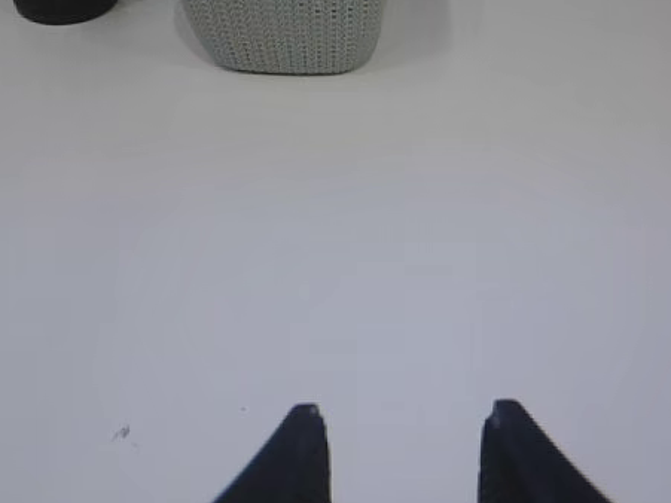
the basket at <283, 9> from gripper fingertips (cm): 42.1
